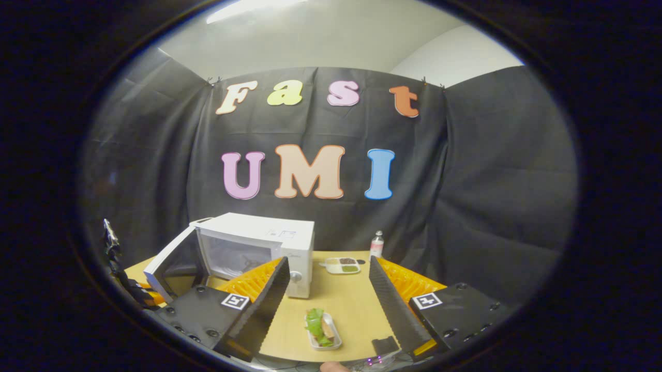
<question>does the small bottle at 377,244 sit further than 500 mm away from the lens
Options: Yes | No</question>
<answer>Yes</answer>
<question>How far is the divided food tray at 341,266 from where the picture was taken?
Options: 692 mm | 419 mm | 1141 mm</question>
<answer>692 mm</answer>
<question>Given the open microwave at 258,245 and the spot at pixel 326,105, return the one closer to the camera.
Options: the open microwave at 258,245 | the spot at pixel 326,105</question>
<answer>the open microwave at 258,245</answer>
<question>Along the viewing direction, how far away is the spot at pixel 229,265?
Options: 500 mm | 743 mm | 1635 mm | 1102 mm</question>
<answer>500 mm</answer>
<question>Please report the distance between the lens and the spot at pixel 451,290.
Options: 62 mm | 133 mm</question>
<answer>62 mm</answer>
